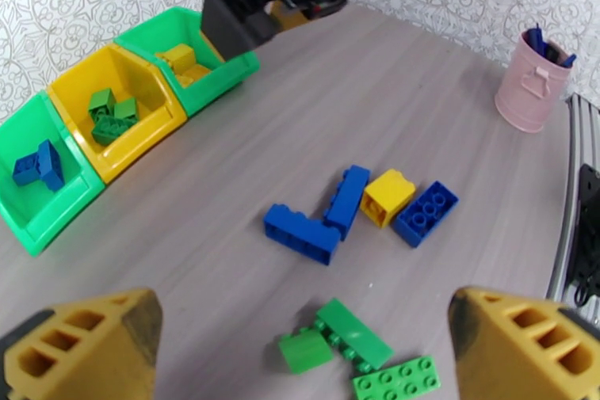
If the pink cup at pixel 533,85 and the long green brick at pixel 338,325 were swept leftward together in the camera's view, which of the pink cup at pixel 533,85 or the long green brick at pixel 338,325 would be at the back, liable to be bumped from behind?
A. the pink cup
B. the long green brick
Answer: A
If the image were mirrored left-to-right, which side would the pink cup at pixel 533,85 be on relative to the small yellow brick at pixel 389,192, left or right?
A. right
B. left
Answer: B
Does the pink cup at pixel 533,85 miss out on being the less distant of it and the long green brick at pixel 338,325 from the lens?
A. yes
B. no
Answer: A
